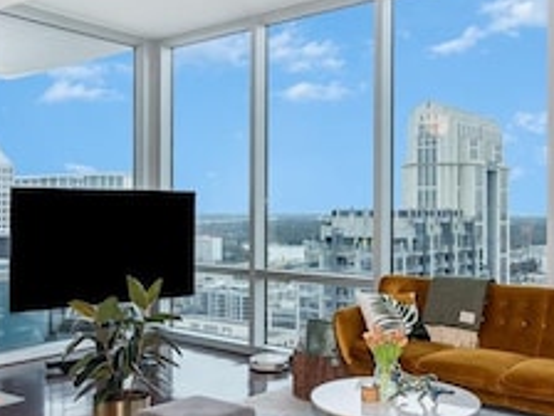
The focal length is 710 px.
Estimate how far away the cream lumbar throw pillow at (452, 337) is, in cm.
485.2
